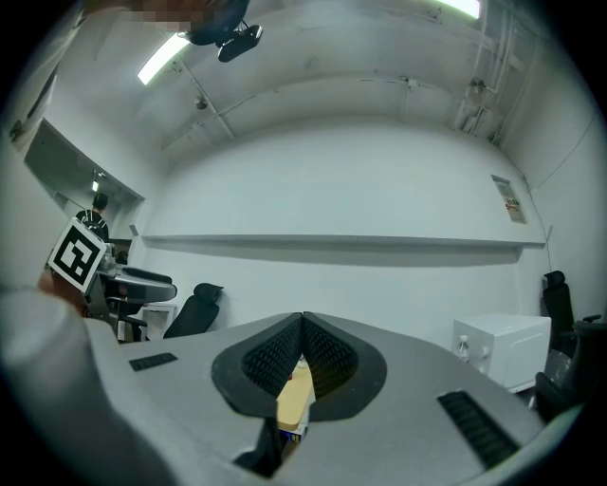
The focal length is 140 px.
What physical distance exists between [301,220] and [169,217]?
72.79 inches

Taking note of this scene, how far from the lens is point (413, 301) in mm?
772

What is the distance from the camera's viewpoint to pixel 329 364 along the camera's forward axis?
0.073 metres

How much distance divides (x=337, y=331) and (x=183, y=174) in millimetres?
2966

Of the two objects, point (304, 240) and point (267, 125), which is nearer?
point (304, 240)

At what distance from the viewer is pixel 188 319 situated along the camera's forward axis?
0.857 metres

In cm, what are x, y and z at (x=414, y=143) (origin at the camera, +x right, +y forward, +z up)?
(113.4, 103.4, 98.7)

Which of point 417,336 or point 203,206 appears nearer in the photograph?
point 417,336

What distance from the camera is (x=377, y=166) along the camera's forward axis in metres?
1.017

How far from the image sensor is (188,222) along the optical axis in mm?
1322

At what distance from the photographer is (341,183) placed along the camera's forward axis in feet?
3.379

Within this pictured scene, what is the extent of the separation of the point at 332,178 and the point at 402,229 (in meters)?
0.638

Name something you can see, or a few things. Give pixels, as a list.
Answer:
- table (296, 393)

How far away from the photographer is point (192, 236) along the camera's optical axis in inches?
50.30

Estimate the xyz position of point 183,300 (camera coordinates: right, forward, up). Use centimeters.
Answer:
(-122.5, 118.0, -60.2)

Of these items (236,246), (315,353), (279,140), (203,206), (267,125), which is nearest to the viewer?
(315,353)

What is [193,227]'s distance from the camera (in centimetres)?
127.0

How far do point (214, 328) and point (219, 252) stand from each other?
27.24 inches
